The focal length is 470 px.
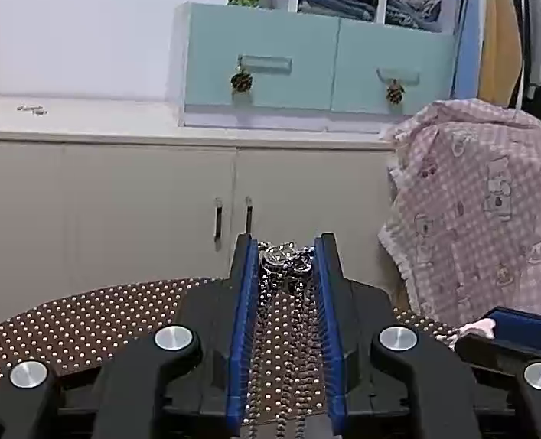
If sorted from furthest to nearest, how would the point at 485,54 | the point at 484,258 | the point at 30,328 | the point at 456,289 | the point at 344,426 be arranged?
the point at 485,54 > the point at 456,289 > the point at 484,258 > the point at 30,328 > the point at 344,426

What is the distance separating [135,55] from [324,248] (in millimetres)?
1339

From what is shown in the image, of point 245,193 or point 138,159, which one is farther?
point 245,193

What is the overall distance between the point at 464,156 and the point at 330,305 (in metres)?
1.013

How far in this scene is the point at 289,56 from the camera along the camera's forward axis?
3.508 feet

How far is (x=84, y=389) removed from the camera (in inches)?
2.93

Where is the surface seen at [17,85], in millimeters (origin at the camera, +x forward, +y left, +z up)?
(1227, 759, 368)

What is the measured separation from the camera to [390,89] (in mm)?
1167

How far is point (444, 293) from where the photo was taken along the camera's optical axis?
108.5cm

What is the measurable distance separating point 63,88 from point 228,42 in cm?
58.3

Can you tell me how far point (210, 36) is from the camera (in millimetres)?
995

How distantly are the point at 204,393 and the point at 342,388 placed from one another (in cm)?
2.2

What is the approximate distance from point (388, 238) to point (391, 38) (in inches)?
20.21

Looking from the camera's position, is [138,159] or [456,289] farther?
[456,289]

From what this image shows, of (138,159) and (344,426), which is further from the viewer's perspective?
(138,159)

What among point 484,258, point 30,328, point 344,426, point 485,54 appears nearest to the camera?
point 344,426

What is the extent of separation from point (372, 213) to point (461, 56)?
502 millimetres

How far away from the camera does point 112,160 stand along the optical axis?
3.121 feet

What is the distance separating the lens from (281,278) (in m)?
0.122

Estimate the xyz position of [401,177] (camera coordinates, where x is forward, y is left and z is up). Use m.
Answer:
(1.134, -0.322, 0.100)

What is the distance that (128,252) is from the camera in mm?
1034

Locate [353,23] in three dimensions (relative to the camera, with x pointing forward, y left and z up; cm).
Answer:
(108.3, -20.5, 48.0)

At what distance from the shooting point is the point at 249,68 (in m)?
1.051
